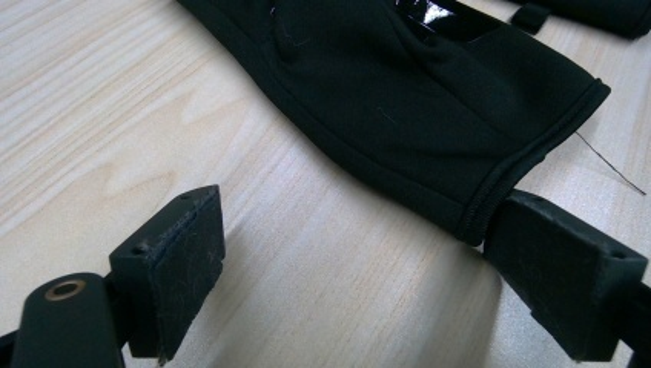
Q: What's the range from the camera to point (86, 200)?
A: Somewhere near 4.5 in.
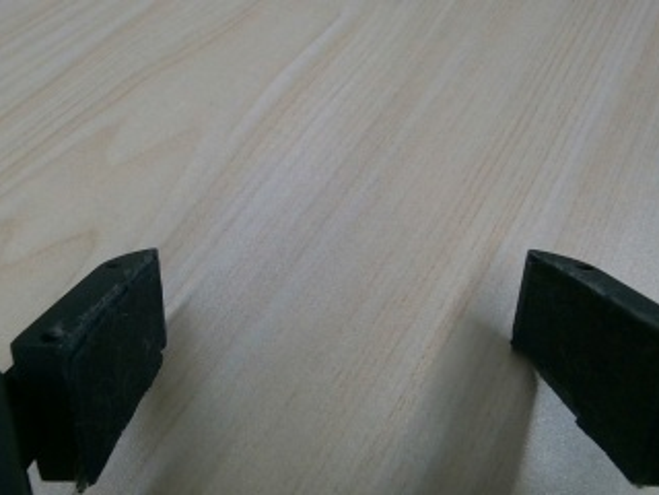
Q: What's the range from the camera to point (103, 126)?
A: Somewhere near 5.1 in.
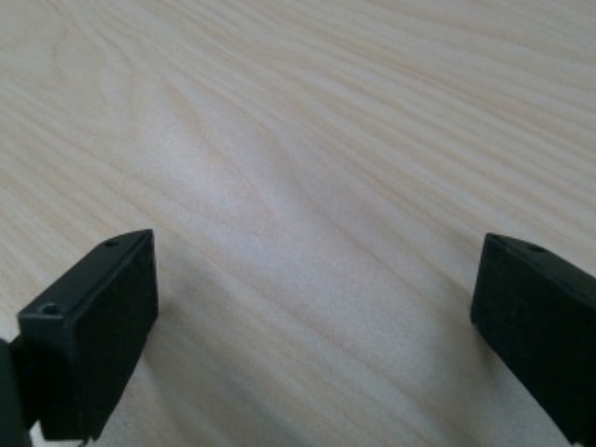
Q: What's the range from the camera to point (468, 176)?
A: Somewhere near 5.0 in.
